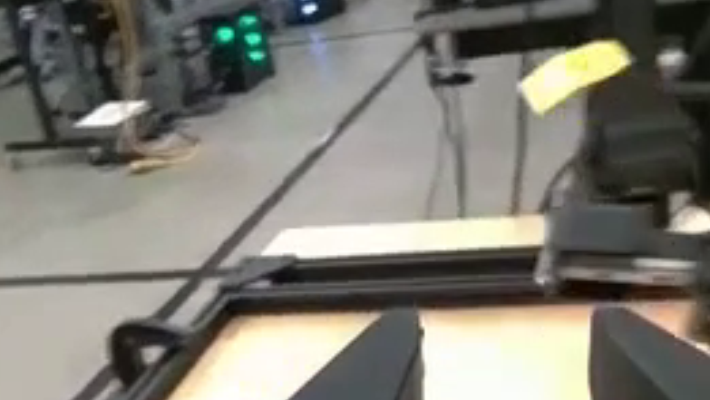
- I'm wondering how far the point at [469, 311] is from the point at [335, 210]. Measure in m.
- About 2.52 m.
- From the camera's point of view, which is nearer: the point at [210, 164] or the point at [131, 273]?
- The point at [131, 273].
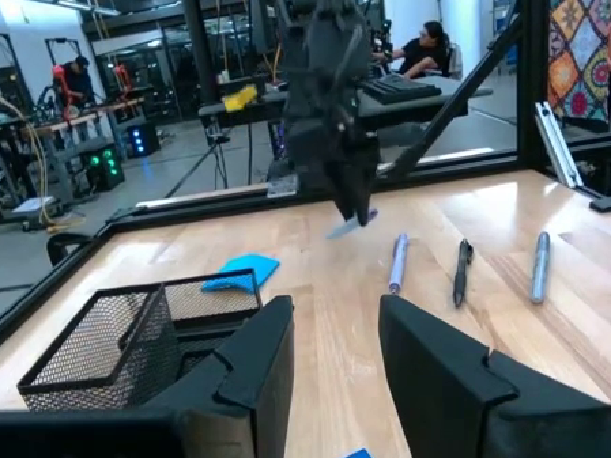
- I'm wondering how far the point at [23, 222] is from the point at [555, 121]. Measure in m.
- About 4.45 m.
- From the camera's point of view, which is nearer: the point at [564, 201] or the point at [110, 80]?
- The point at [564, 201].
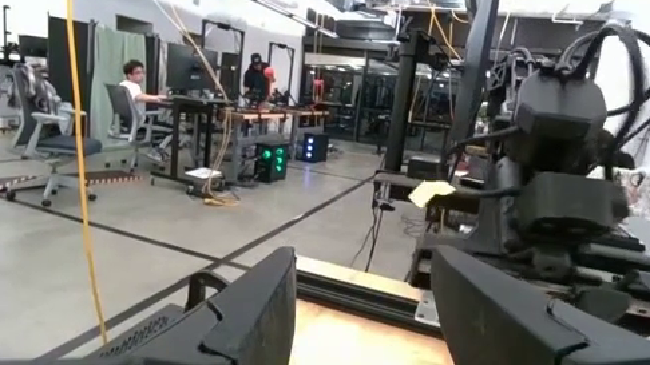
- I'm wondering how far the point at [380, 104] is from the point at [423, 285]. Measure in m.
- About 5.72 m.
- From the camera's point of view, which is nearer: the point at [380, 104] or the point at [32, 250]?
- The point at [32, 250].
